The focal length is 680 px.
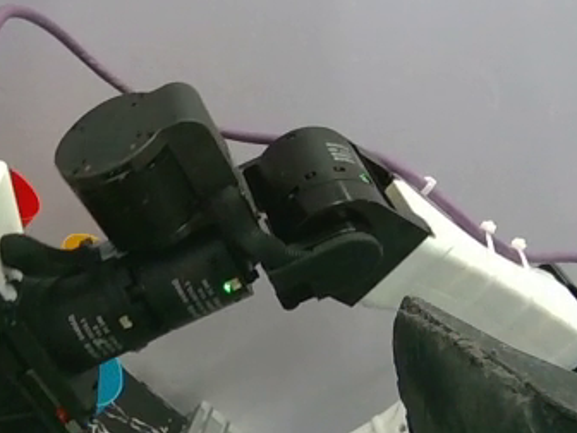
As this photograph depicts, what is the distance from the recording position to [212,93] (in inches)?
28.76

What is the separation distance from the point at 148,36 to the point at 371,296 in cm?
47.2

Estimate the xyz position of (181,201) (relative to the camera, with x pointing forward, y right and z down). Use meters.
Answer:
(0.300, -0.049, -0.007)

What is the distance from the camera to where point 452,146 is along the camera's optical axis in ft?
2.373

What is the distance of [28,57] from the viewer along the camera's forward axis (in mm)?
740

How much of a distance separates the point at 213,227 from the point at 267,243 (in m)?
0.026

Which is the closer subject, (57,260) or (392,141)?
(57,260)

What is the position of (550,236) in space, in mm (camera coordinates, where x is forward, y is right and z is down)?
(746, 272, 21)

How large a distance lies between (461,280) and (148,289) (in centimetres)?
16.9

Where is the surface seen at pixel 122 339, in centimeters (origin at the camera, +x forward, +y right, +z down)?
(33.1, -8.4, 6.2)

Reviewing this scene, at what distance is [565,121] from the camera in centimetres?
70.4

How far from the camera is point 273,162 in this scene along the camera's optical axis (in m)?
0.351

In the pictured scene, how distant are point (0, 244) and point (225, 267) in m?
0.111

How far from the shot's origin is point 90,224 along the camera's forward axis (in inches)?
31.39

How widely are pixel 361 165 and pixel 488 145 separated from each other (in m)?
0.408

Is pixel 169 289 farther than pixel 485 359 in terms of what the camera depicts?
Yes

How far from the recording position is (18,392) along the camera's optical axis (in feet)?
1.097

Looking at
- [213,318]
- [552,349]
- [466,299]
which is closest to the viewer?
[466,299]

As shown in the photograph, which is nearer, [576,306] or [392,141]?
[576,306]

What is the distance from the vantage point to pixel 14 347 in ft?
1.041

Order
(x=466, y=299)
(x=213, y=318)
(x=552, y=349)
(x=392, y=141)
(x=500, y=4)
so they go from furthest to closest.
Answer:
(x=213, y=318), (x=392, y=141), (x=500, y=4), (x=552, y=349), (x=466, y=299)

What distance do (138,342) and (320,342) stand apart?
50.1 cm

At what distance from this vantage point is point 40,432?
35.0cm
